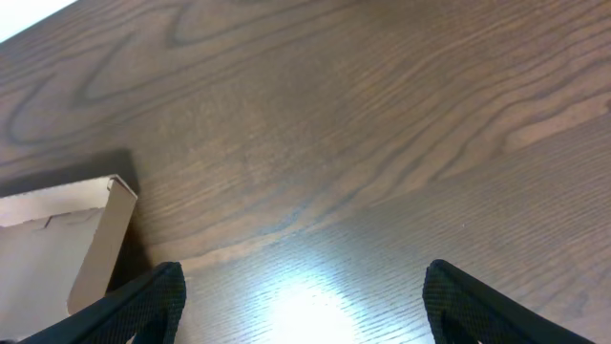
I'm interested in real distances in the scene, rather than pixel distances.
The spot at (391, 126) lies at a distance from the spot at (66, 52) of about 0.39 metres.
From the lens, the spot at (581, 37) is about 0.30 metres away.
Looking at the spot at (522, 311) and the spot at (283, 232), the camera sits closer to the spot at (522, 311).
